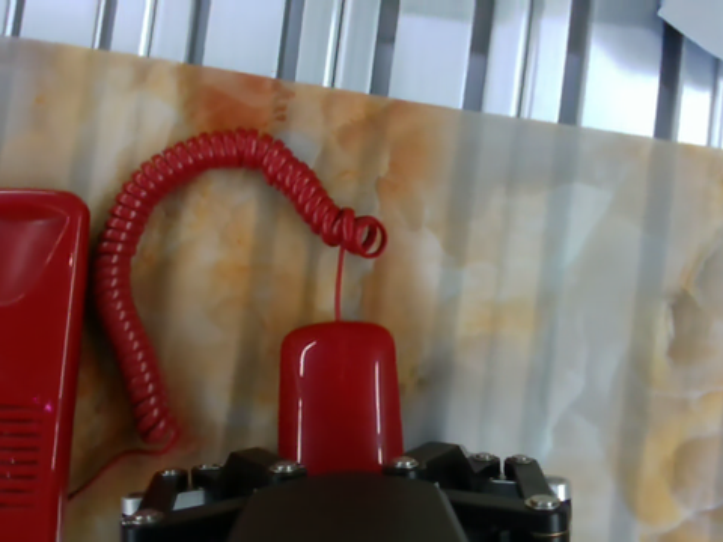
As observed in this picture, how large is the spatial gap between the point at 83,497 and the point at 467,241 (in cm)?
18.9

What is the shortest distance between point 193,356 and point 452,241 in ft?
0.388

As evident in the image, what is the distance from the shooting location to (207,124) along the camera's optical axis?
289 millimetres

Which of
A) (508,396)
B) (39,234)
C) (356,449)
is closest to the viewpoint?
(356,449)

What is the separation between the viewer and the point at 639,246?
0.285 metres

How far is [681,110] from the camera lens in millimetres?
291

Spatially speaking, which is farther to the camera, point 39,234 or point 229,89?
point 229,89

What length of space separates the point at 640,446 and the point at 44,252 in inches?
9.76

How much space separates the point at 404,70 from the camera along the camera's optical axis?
292 millimetres

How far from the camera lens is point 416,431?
11.01 inches

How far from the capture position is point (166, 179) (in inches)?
10.81

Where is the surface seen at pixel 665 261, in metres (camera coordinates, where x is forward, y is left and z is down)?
(0.284, -0.125, -0.004)

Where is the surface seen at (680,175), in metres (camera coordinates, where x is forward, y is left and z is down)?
(0.287, -0.132, -0.040)

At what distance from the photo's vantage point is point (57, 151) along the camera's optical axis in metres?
0.288

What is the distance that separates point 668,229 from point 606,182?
3.2cm

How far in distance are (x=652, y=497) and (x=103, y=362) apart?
23.1 centimetres

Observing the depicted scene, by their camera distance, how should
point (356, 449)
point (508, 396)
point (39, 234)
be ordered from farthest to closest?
point (508, 396) > point (39, 234) > point (356, 449)

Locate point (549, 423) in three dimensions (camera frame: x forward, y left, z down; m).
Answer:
(0.280, -0.077, 0.063)

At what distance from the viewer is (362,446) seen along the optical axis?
0.207 meters

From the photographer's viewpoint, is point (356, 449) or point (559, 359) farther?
point (559, 359)

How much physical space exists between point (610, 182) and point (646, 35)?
66 millimetres

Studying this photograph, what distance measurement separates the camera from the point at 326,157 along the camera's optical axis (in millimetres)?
288

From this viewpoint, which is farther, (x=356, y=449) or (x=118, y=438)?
(x=118, y=438)
